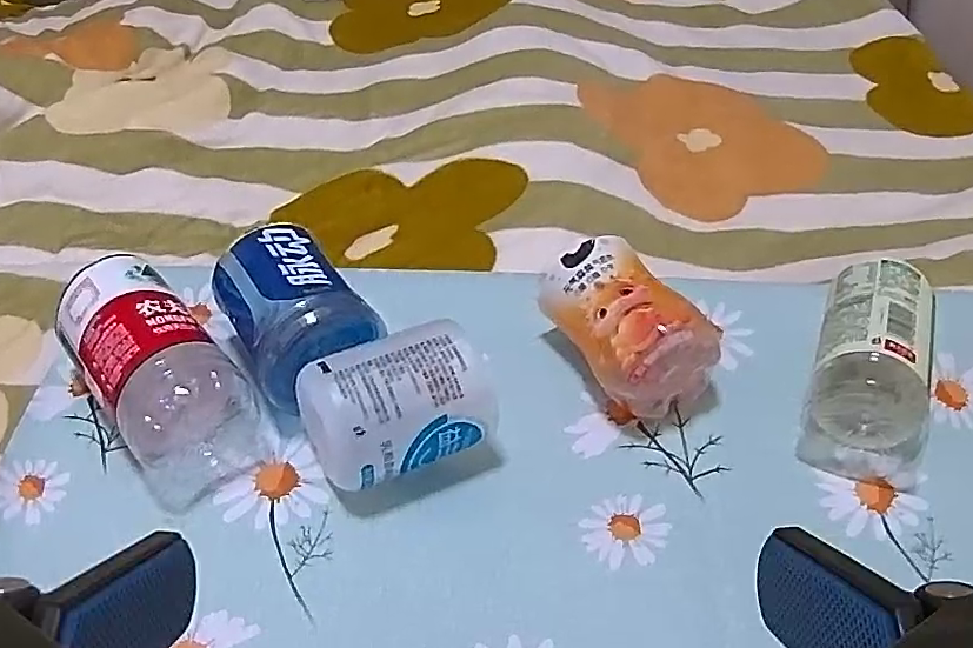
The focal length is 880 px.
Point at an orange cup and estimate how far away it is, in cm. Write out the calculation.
Pixel: (641, 342)
Opposite edges: (583, 358), (681, 294)
Apparent span = √((681 − 583)² + (358 − 294)²) = 117 px
True span ≈ 5.5 cm
Depth = focal length × true span / apparent span = 880 × 5.5 / 117 = 41.4 cm
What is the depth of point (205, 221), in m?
0.854
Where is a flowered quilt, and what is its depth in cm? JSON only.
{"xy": [494, 89], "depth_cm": 94.2}
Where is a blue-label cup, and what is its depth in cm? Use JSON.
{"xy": [294, 307], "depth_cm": 39.0}
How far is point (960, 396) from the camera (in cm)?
43.0
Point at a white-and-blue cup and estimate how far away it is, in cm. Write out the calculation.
Pixel: (400, 407)
Opposite edges: (308, 440), (489, 376)
Apparent span = √((489 − 308)² + (440 − 376)²) = 192 px
True span ≈ 8.1 cm
Depth = focal length × true span / apparent span = 880 × 8.1 / 192 = 37.1 cm
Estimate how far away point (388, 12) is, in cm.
118.5
